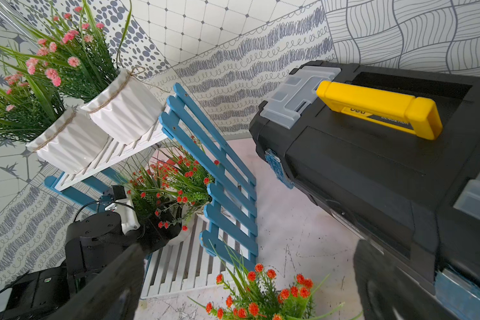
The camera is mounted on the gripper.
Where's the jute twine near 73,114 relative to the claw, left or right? Left
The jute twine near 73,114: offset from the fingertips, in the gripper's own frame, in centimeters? Left 30.1 centimeters, down 5.5 centimeters, forward 28.1 centimeters
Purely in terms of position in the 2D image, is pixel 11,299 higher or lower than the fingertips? Lower
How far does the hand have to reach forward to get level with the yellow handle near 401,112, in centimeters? 12.5 centimeters
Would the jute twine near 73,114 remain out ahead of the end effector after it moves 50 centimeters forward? Nope
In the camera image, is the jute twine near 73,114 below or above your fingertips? Above
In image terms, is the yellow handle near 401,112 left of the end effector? Nope
